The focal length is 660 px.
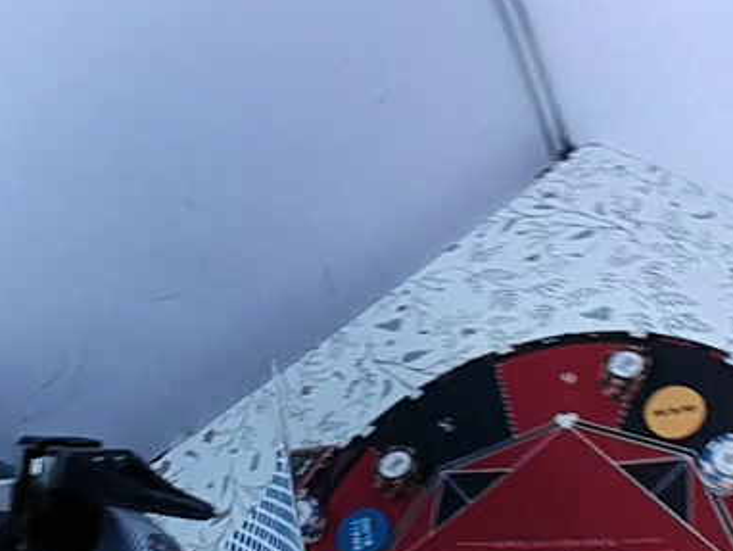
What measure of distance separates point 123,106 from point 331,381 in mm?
353

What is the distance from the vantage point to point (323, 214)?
0.747 m

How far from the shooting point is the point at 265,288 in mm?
753

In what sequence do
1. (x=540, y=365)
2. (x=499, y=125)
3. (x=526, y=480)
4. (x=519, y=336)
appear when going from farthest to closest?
1. (x=499, y=125)
2. (x=519, y=336)
3. (x=540, y=365)
4. (x=526, y=480)

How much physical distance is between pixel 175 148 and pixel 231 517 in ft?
1.227

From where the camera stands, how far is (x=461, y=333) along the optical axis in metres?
0.650

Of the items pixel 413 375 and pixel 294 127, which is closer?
pixel 413 375

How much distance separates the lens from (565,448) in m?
0.500

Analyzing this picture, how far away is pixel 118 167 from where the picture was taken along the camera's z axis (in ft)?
2.046

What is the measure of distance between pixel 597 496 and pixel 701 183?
0.380m

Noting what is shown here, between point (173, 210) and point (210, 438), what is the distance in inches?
9.97

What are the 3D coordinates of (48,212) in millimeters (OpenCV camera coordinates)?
(-321, -67, 609)

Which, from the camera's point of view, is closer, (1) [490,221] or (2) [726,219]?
(2) [726,219]

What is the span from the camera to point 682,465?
0.441 meters

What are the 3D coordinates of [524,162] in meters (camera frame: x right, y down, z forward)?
(0.209, -0.149, 0.839)

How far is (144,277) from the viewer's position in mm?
682

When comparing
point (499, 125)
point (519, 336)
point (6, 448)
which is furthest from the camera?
point (499, 125)

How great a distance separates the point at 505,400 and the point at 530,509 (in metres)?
0.114

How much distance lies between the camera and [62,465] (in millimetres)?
282

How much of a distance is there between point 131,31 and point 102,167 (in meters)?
0.141

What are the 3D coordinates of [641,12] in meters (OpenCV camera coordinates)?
(0.272, -0.256, 0.569)

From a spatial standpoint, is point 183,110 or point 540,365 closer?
point 540,365

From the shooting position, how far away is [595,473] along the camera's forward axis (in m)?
0.470
